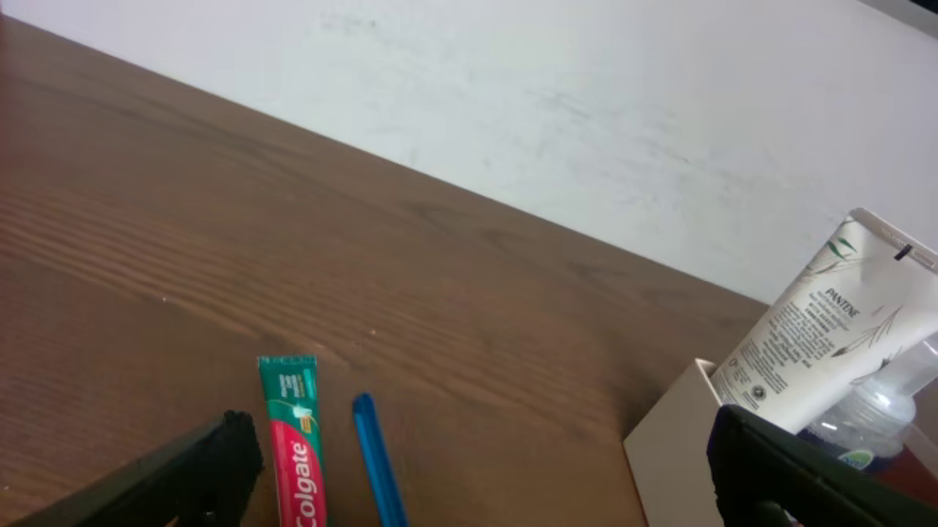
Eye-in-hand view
- gripper advance to level with the Colgate toothpaste tube seen at (x=287, y=372): 15.5 cm
- the white Pantene tube seen at (x=855, y=312) separation from fingertips: 24.6 cm
- the Colgate toothpaste tube seen at (x=287, y=372) lateral offset from jaws: Left by 11.0 cm
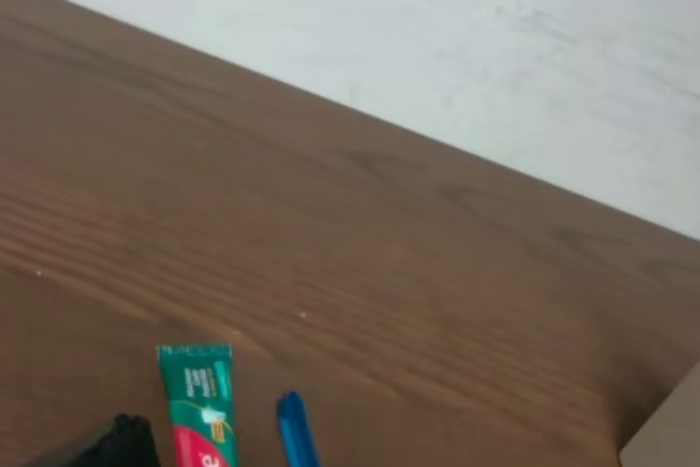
- gripper advance to level with the Colgate toothpaste seen at (x=195, y=366): 14.5 cm
- the Colgate toothpaste seen at (x=195, y=366) lateral offset from jaws: Left by 10.8 cm
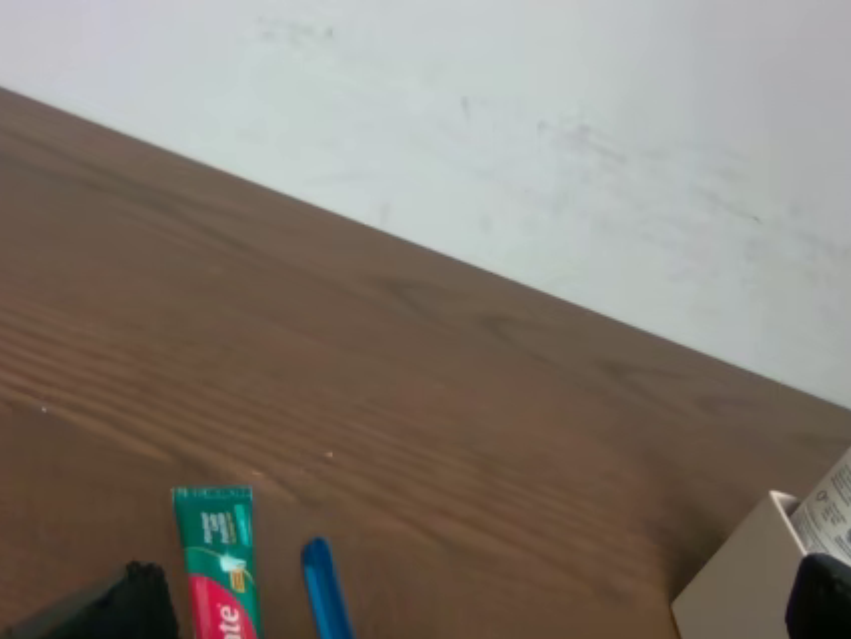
- gripper advance to level with the Colgate toothpaste tube seen at (x=213, y=509): 15.5 cm
- the Colgate toothpaste tube seen at (x=213, y=509) lateral offset from jaws: Left by 11.0 cm
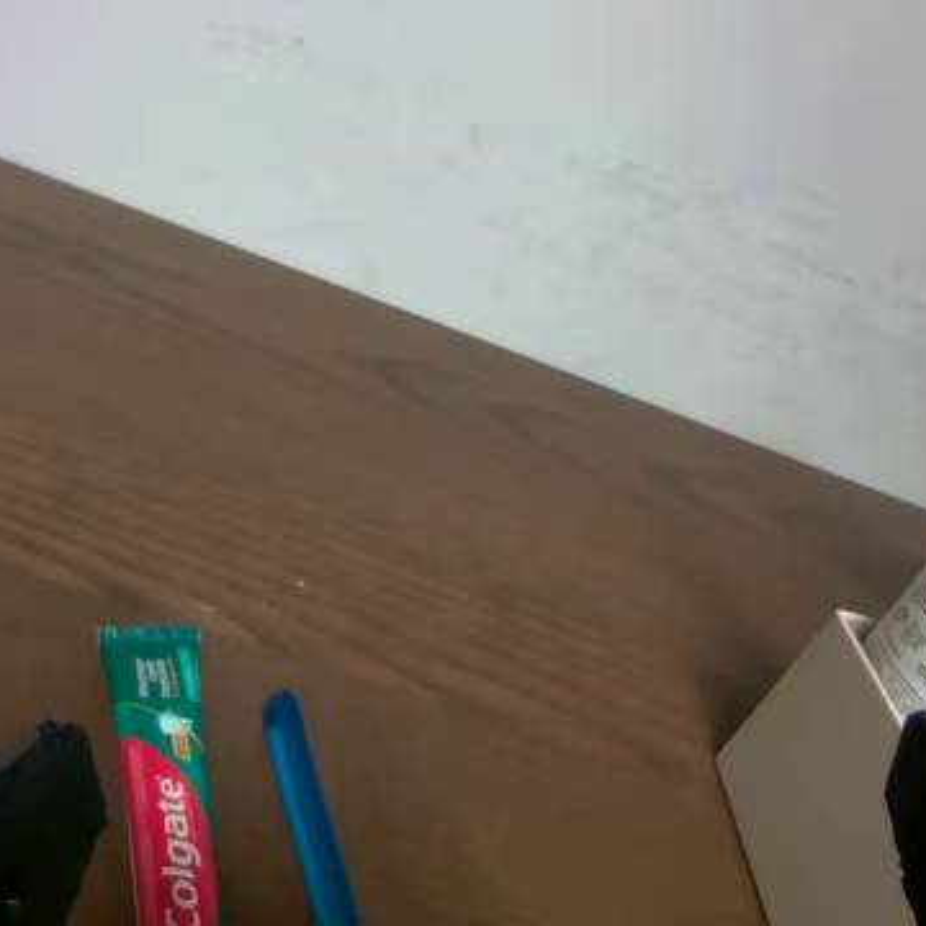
- gripper advance to level with the green packet seen at (x=150, y=654): 15.5 cm
- the green packet seen at (x=150, y=654) lateral offset from jaws: Left by 11.0 cm
